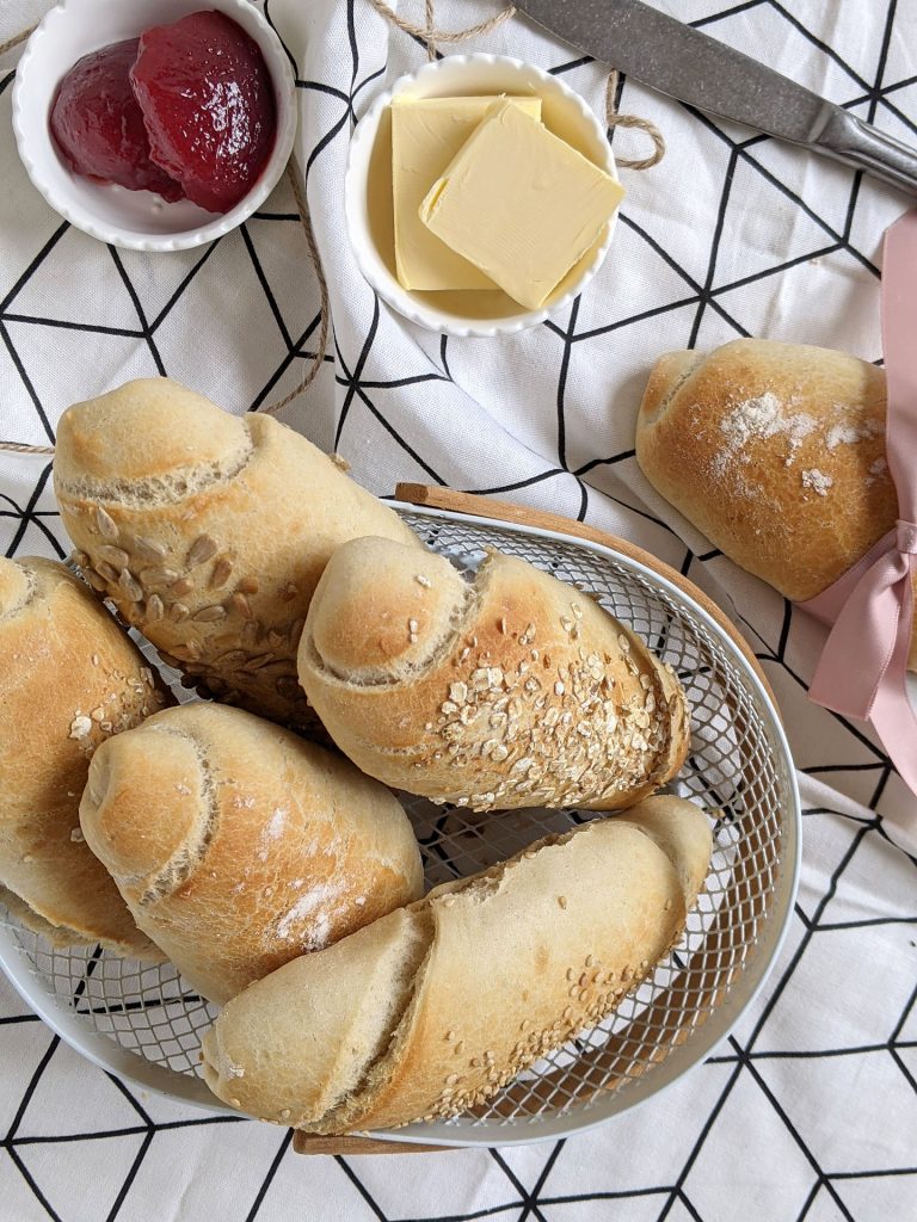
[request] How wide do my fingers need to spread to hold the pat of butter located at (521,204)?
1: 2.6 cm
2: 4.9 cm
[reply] 2
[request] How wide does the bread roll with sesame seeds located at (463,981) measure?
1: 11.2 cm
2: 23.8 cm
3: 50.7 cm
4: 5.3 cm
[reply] 4
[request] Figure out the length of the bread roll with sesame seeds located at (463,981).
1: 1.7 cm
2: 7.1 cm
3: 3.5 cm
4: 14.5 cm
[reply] 4
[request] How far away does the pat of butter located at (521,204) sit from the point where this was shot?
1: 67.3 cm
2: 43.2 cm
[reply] 2
